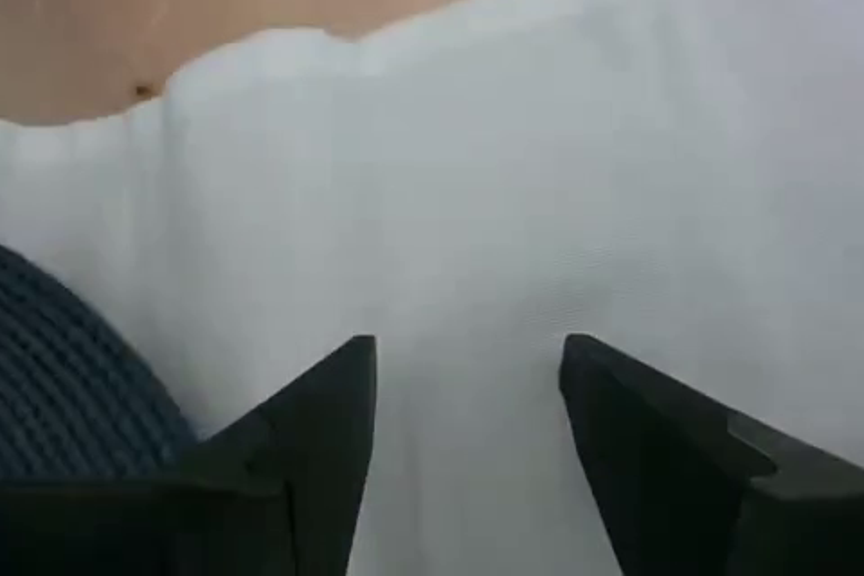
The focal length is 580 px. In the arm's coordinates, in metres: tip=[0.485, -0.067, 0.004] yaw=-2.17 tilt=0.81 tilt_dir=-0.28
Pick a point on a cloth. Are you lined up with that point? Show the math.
Cloth: pixel (645, 153)
Going straight down, the gripper lands at: (475, 361)
Error right in the picture ≈ 0.039 m
Error up in the picture ≈ 0.041 m
Picture right, in the arm's axes = (cos(yaw), sin(yaw)) = (cos(-2.17), sin(-2.17)) = (-0.564, -0.826)
Picture up, in the arm's axes = (-sin(yaw), cos(yaw)) = (0.826, -0.564)
Move = error right · picture right + error up · picture up = 0.039 · (-0.564, -0.826) + 0.041 · (0.826, -0.564) = (0.012, -0.055) m
New position = tip + move = (0.485, -0.067) + (0.012, -0.055) = (0.497, -0.122) m
Distance to move = √(0.012² + (-0.055)²) = 0.056 m
Lined up (within 0.02 m)? 0.056 ≥ 0.02, so no
